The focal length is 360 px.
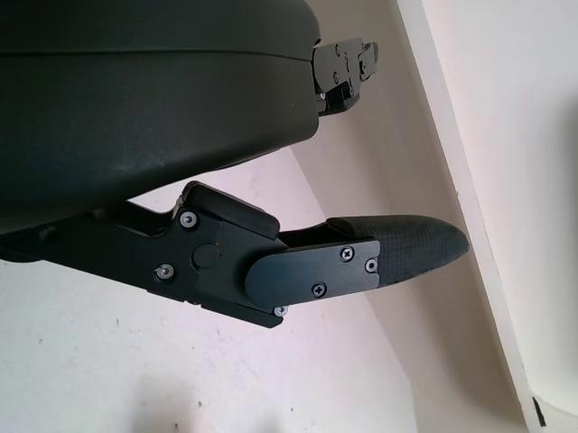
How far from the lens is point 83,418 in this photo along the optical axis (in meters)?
0.17

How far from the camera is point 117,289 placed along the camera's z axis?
0.20m
